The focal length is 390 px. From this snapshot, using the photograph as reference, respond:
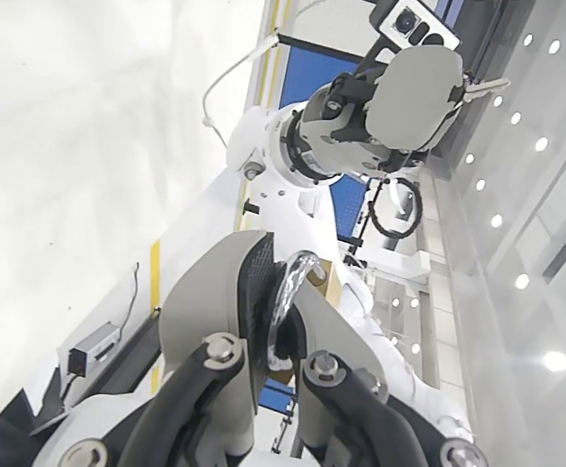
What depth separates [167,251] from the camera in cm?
233.1

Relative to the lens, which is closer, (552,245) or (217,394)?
(217,394)

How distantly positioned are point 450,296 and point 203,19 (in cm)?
650.6

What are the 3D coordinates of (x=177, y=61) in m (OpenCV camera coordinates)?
(-0.107, -0.176, 0.410)

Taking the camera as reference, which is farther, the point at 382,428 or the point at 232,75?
the point at 232,75

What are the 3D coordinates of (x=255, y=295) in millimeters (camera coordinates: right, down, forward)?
(-8, 18, 114)

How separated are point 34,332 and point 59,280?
49mm

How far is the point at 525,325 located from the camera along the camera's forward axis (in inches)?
194.31

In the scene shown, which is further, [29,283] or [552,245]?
[552,245]

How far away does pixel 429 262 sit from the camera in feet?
21.16

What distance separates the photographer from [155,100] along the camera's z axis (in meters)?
0.39

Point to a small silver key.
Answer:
[490, 86]

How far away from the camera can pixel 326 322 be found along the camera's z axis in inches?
4.19

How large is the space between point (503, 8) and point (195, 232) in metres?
6.53

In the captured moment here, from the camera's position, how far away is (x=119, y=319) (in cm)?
198.4

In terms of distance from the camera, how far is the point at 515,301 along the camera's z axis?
519.6cm

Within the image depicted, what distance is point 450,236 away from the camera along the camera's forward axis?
6684mm

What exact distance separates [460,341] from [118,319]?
5.28m
